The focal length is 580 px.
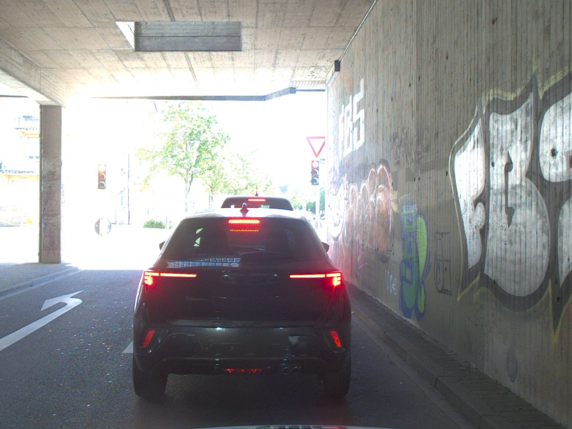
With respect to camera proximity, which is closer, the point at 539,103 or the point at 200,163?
the point at 539,103

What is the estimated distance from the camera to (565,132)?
410cm

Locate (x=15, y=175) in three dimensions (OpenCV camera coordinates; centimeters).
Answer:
(-2198, -300, 4632)

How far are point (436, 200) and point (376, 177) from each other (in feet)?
10.7

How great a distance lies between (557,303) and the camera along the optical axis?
4218 mm

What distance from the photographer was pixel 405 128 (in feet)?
26.8

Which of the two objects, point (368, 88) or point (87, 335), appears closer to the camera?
point (87, 335)

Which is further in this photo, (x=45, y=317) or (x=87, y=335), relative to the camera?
(x=45, y=317)

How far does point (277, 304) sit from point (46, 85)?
11725 millimetres

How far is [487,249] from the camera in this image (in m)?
5.43

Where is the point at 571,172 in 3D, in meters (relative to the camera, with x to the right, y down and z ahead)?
(1.98, -0.28, 4.06)

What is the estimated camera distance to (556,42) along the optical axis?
424 centimetres

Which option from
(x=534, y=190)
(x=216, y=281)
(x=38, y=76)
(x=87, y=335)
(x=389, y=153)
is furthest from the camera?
(x=38, y=76)

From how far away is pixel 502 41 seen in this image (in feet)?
16.8

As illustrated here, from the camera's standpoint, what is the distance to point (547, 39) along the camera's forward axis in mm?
4370

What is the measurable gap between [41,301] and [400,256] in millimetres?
5856

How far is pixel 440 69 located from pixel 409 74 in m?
1.24

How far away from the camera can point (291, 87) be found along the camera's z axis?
1650cm

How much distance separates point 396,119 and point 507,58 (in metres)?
3.65

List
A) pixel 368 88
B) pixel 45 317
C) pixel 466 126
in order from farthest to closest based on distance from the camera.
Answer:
1. pixel 368 88
2. pixel 45 317
3. pixel 466 126

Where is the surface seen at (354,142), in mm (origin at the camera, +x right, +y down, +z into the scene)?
(1410, -1432, 12019)

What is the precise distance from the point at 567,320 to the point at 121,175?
57489mm

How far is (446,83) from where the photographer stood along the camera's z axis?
653cm
